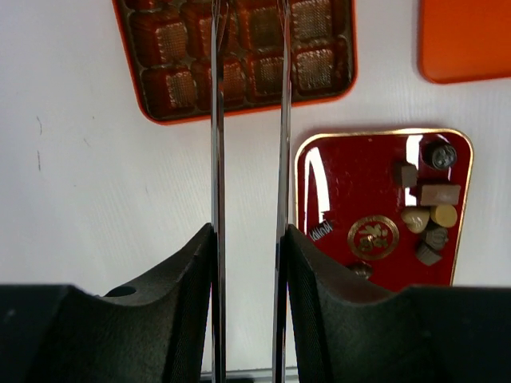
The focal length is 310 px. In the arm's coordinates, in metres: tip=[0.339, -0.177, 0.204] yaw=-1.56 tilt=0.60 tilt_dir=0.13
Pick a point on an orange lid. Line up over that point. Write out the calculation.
Orange lid: pixel (465, 33)
Going straight down, the gripper lands at: (265, 160)
Gap right in the picture: about 0.175 m
Gap up in the picture: about 0.117 m
Picture right, in the arm's axes = (cos(yaw), sin(yaw)) = (cos(-1.56), sin(-1.56)) = (0.011, -1.000)
Picture up, in the arm's axes = (-sin(yaw), cos(yaw)) = (1.000, 0.011)
Move = gap right * picture right + gap up * picture up = 0.175 * (0.011, -1.000) + 0.117 * (1.000, 0.011) = (0.119, -0.174) m
New position = tip + move = (0.339, -0.177) + (0.119, -0.174) = (0.458, -0.351) m
Length of the move = sqrt(0.119^2 + (-0.174)^2) = 0.211 m
Lined up to begin with (within 0.02 m)? 0.211 >= 0.02, so no
